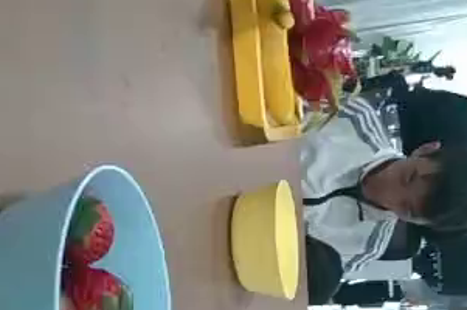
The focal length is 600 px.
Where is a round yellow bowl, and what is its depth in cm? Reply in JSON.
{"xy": [264, 216], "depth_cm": 55.2}
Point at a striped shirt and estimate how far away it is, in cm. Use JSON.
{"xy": [349, 146], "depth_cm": 141.3}
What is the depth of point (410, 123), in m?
1.544
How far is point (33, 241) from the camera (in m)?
0.203
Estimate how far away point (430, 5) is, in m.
6.233
